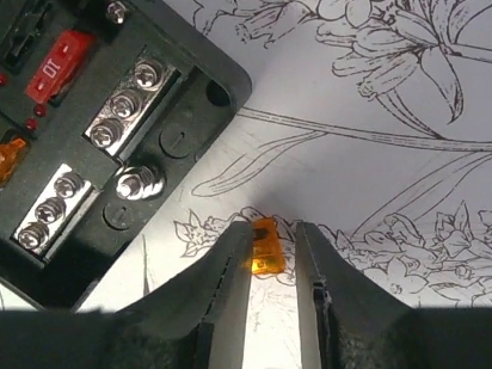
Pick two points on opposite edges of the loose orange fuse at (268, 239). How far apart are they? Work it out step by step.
Actual size ≈ 1.9 cm
Edge pixels: (268, 217), (268, 275)
Size in the image = 275 − 217 = 58 px
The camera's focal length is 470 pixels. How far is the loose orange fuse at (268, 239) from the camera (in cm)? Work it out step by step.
Distance = focal length × actual size ÷ size in the image = 470 × 1.9 ÷ 58 = 15.4 cm
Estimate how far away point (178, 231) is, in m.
0.158
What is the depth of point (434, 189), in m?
0.148
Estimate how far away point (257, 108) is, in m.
0.143
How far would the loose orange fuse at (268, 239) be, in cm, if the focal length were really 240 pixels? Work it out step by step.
Distance = focal length × actual size ÷ size in the image = 240 × 1.9 ÷ 58 = 7.9 cm
